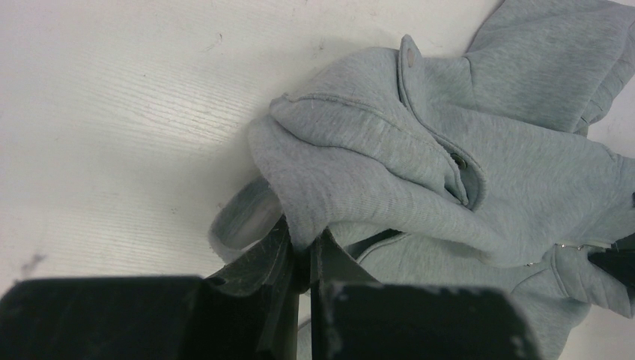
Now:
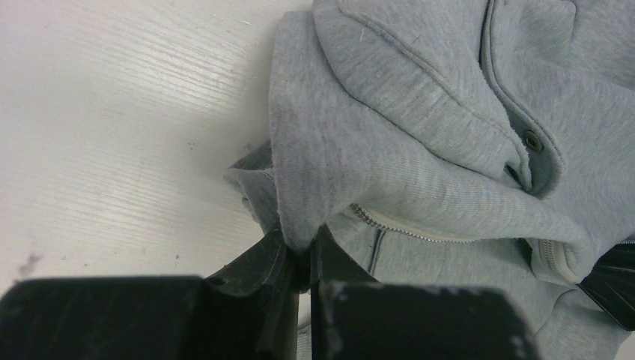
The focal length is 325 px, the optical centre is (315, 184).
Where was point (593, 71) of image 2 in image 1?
[498, 106]
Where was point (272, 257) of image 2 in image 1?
on the gripper
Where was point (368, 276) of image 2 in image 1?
on the gripper
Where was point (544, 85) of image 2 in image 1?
[455, 125]
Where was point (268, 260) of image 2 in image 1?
on the gripper
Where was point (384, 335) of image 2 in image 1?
on the gripper
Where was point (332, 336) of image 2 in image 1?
on the gripper
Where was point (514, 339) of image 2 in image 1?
on the gripper
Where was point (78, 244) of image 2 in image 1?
hidden
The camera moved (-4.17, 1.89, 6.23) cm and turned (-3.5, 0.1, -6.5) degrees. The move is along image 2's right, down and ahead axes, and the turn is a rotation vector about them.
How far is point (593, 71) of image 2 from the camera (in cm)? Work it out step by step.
In image 1: (498, 106)
Lens distortion: small
With the camera's turn undone = (498, 106) rotated by (3.5, -0.1, 6.5) degrees = (509, 106)
Shift in x = 509 - 593 = -84 px
Pixels from centre = 509 - 315 = 194 px
Depth = (focal length * move right - pixels from centre * move ahead) / shift = (325 * (-4.17) - 194 * 6.23) / (-84) = (-1355.25 - 1208.62) / (-84) = -2563.87 / (-84) = 30.5 cm
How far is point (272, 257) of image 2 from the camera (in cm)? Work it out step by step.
In image 1: it moves with the camera, so can't triangulate
Estimated depth: about 9.4 cm
